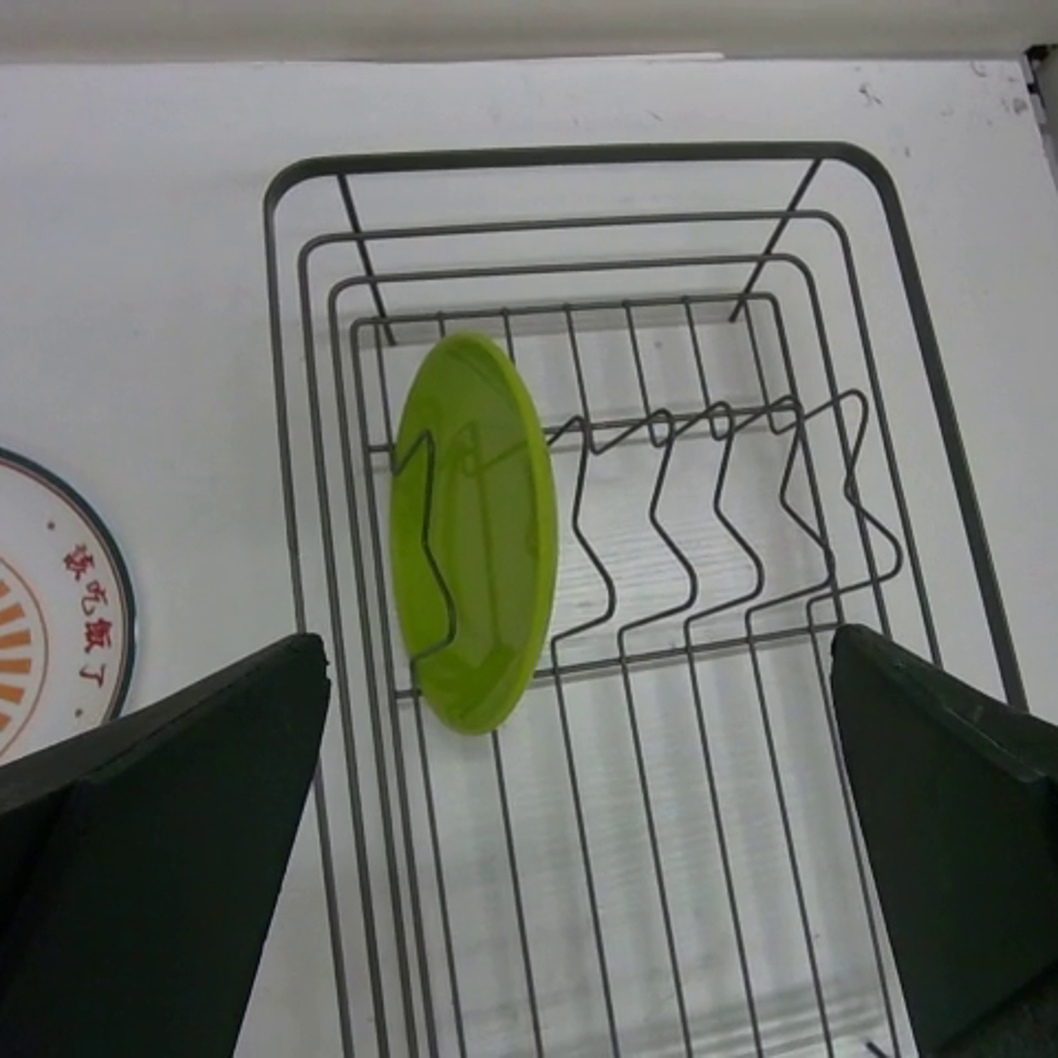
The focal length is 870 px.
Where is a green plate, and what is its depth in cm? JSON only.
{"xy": [488, 523], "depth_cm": 30.5}
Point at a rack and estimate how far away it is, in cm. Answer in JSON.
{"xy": [627, 871], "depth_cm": 38.6}
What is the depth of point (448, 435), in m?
0.329
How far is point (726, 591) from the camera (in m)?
0.423
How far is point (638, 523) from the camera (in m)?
0.423
